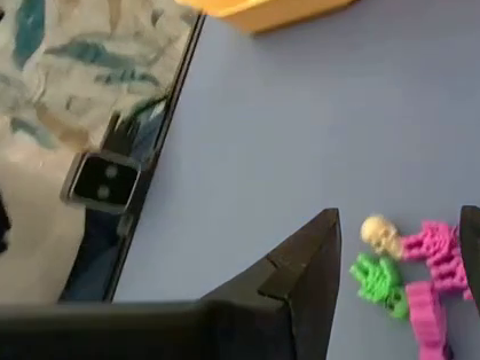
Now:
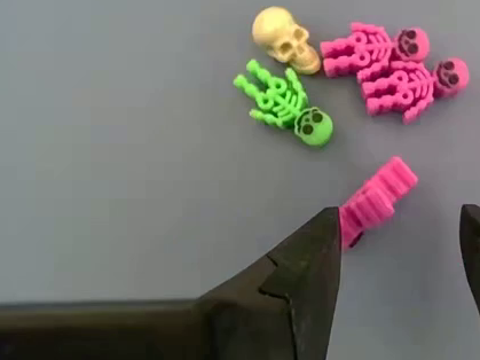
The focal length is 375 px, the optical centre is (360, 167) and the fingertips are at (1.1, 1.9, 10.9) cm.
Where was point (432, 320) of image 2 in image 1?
out of view
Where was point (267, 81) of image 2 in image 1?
[368, 269]
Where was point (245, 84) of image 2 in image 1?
[356, 271]
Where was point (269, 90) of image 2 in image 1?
[369, 275]
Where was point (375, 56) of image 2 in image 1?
[437, 247]
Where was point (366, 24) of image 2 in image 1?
[430, 221]
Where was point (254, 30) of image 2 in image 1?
[361, 233]
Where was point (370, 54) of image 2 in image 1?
[434, 245]
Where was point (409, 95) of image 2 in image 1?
[464, 278]
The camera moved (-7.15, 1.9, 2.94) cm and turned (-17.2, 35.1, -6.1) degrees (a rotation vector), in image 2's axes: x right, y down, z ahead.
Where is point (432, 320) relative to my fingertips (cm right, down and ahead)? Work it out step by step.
Same point in image 1: out of view, so can't triangulate
Depth by eye ≈ 12.3 cm
Right of the camera = (x - centre x) · depth / focal length = (432 - 360) · 12.3 / 375 = 2.4 cm
Down from the camera = (y - centre y) · depth / focal length = (320 - 167) · 12.3 / 375 = 5.0 cm
Offset = (right, down, depth) - fingertips = (2.4, 5.0, 12.3) - (1.1, 1.9, 10.9) = (1.3, 3.1, 1.4) cm
Would the fingertips close on that exact spot? no
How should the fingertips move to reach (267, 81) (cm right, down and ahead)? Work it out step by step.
Same point in image 1: (368, 269)
Lens distortion: small
Corrected for the turn = (368, 269) rotated by (17.2, -35.1, 6.1) degrees = (104, 145)
Disparity in x = 104 - 267 = -163 px
Pixels from centre = 104 - 360 = -256 px
Depth = (focal length · move right - pixels from centre · move ahead) / disparity = (375 · (-7.15) - (-256) · 2.94) / (-163) = (-2681.25 - (-752.64)) / (-163) = -1928.61 / (-163) = 11.8 cm
Right of the camera = (x - centre x) · depth / focal length = (267 - 360) · 11.8 / 375 = -2.9 cm
Down from the camera = (y - centre y) · depth / focal length = (81 - 167) · 11.8 / 375 = -2.7 cm
Offset = (right, down, depth) - fingertips = (-2.9, -2.7, 11.8) - (1.1, 1.9, 10.9) = (-4.0, -4.6, 0.9) cm
Would the fingertips close on that exact spot? no
